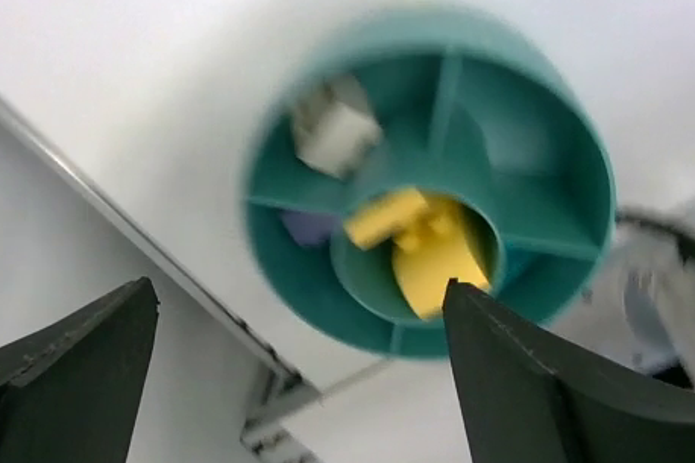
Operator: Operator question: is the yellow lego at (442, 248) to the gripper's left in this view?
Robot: No
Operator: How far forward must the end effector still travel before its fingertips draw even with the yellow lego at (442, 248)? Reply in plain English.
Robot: Depth-wise, along the approach, the yellow lego at (442, 248) lies in front of the fingers by 0.058 m.
